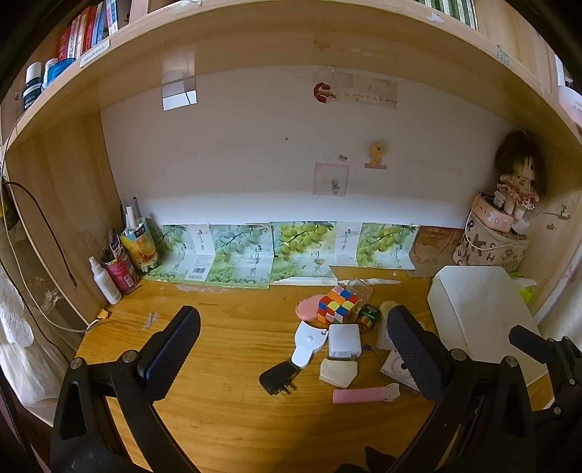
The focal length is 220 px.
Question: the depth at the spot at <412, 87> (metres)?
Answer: approximately 0.314 metres

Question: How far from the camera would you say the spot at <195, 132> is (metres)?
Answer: approximately 0.389 metres

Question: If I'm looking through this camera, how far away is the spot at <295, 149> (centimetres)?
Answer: approximately 41.3 centimetres

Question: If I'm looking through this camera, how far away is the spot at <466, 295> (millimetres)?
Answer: approximately 426 millimetres

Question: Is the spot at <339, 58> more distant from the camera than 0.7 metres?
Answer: no

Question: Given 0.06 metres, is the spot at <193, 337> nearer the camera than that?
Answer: no

